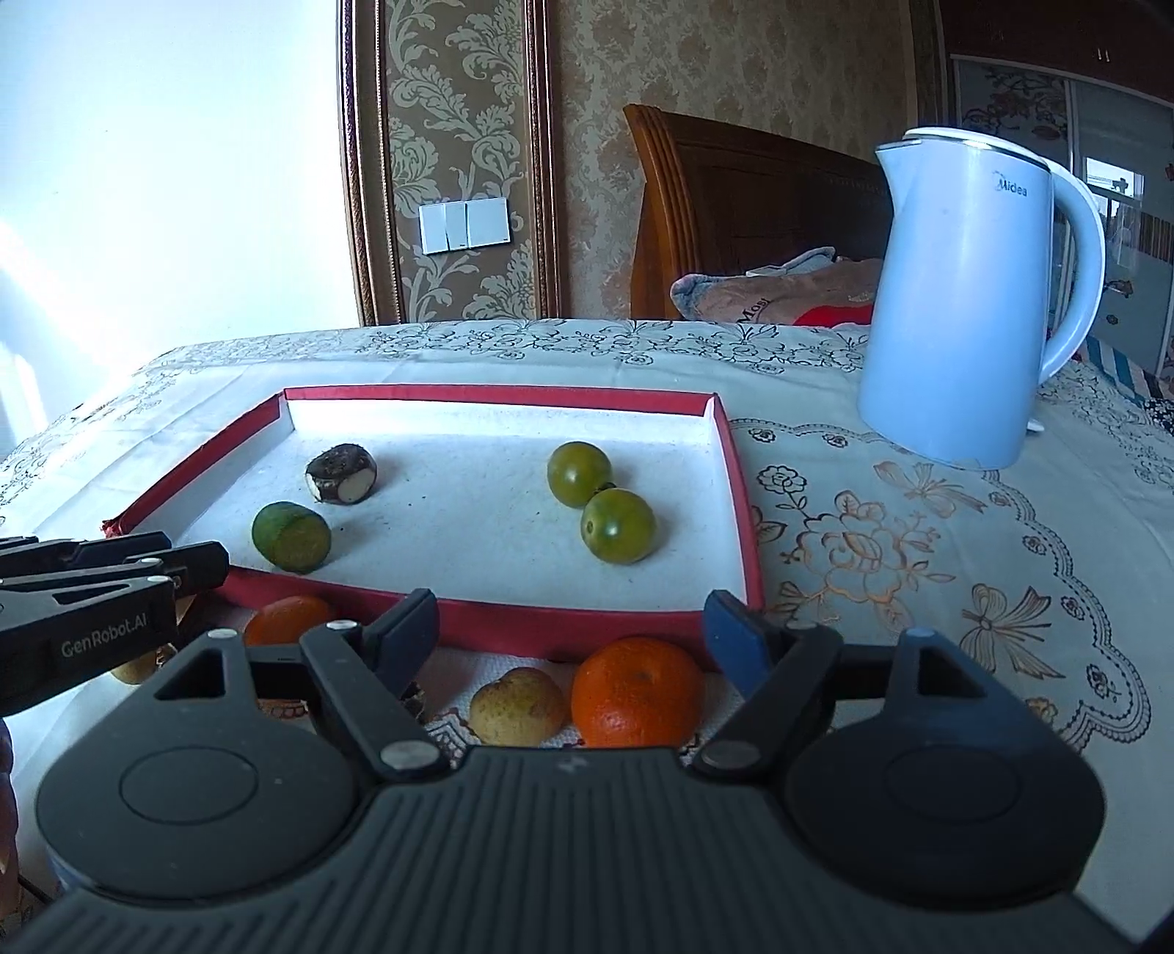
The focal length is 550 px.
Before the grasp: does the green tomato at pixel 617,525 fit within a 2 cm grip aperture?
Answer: No.
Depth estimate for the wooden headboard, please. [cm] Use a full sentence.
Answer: The range from the camera to the wooden headboard is 120.4 cm.
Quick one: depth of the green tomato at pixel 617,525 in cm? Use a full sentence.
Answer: From the viewpoint of this photo, the green tomato at pixel 617,525 is 23.4 cm away.
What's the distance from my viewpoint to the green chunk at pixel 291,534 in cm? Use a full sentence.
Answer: The image puts the green chunk at pixel 291,534 at a depth of 23.1 cm.
